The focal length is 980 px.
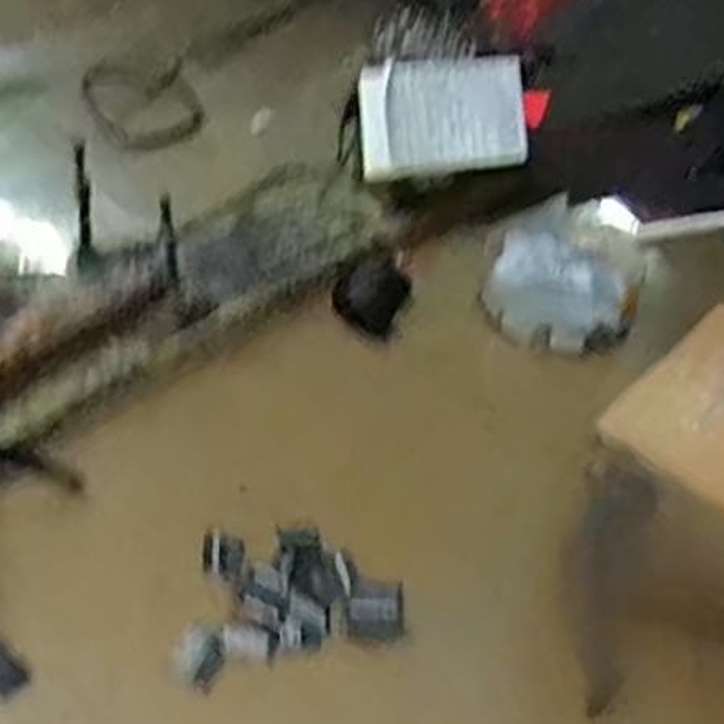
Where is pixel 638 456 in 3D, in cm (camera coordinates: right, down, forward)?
(14.6, 5.0, 51.9)

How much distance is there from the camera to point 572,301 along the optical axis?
0.599 meters

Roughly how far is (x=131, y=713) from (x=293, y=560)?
9.6 cm

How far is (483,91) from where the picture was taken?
0.633 metres

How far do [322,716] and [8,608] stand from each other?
0.145m

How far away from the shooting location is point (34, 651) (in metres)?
0.411

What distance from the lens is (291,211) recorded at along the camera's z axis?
660 mm

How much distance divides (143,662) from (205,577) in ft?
0.158

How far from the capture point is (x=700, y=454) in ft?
1.652

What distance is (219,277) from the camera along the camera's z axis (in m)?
0.594

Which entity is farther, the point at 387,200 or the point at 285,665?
the point at 387,200

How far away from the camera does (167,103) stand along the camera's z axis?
0.833 metres

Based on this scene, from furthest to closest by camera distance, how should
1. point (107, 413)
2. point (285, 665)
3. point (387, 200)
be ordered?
1. point (387, 200)
2. point (107, 413)
3. point (285, 665)

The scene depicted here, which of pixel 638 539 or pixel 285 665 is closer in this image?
pixel 285 665

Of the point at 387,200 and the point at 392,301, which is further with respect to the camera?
the point at 387,200

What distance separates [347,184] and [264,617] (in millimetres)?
350

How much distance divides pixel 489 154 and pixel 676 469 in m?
0.240

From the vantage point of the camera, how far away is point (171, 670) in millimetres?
407

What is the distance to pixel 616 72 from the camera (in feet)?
2.794

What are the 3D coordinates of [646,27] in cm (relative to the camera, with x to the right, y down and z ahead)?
(24.8, -29.1, 86.3)

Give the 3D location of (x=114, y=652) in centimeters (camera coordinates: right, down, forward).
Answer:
(-10.5, 12.3, 41.3)

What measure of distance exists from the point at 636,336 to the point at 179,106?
443 millimetres

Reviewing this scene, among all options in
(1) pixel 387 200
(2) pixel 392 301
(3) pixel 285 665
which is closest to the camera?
(3) pixel 285 665
